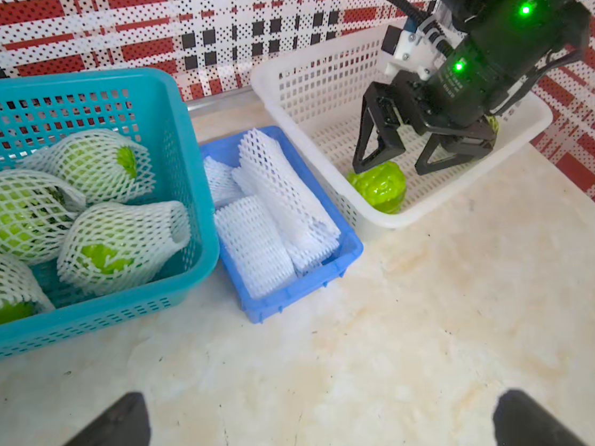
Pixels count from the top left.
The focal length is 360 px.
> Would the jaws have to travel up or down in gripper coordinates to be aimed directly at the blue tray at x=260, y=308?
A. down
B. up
A.
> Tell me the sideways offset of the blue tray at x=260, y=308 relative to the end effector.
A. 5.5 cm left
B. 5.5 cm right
A.
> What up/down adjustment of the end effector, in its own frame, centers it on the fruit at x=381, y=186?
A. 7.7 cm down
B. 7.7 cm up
A.
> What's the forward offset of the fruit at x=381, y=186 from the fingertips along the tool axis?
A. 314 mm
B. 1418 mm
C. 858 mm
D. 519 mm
A.
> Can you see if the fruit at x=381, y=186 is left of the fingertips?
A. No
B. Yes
A.
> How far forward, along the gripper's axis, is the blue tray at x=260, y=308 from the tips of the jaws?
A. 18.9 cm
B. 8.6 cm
A.
